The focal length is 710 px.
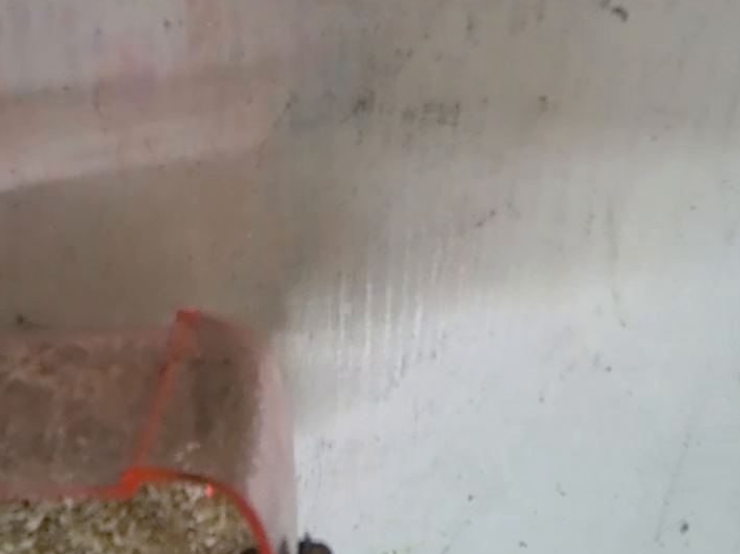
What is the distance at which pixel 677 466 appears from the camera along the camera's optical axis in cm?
16.5

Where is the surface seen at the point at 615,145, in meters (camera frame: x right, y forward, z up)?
(0.041, 0.127, 0.022)

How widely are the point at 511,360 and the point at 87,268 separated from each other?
80 mm

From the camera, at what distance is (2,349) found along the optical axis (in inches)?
4.17

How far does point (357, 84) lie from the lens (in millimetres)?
112

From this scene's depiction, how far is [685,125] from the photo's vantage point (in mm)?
129

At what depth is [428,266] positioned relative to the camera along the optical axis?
0.129 m

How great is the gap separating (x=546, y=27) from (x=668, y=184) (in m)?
0.037

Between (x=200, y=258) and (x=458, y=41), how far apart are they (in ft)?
0.176

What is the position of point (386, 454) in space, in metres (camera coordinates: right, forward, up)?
(0.002, 0.148, -0.032)

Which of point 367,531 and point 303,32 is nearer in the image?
point 303,32

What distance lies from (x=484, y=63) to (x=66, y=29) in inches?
2.57

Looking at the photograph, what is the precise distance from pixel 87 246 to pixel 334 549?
0.081 m

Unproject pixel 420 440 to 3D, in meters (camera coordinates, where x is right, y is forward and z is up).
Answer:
(0.009, 0.148, -0.030)

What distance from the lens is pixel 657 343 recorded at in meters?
0.149

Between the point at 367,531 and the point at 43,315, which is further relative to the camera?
the point at 367,531

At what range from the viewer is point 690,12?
11.9 cm

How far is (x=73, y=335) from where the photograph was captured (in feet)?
0.369

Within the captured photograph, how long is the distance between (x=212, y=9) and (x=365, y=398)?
0.242 feet

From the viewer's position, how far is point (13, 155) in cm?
10.2
